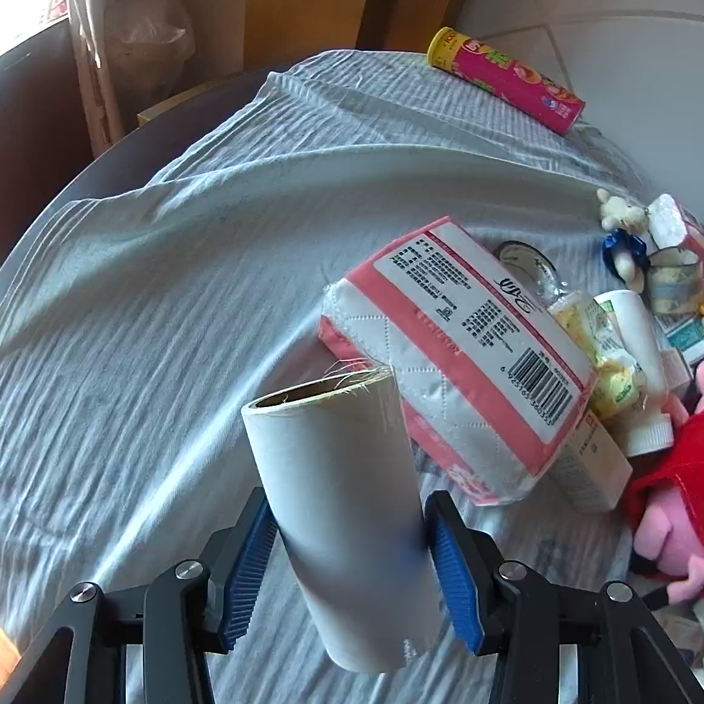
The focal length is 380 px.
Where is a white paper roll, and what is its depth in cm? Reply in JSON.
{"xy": [330, 444], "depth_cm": 9.2}
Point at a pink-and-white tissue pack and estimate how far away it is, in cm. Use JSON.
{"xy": [496, 387], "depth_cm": 14.1}
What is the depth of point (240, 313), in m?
0.192
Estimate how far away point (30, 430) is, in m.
0.150
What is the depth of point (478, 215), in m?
0.248
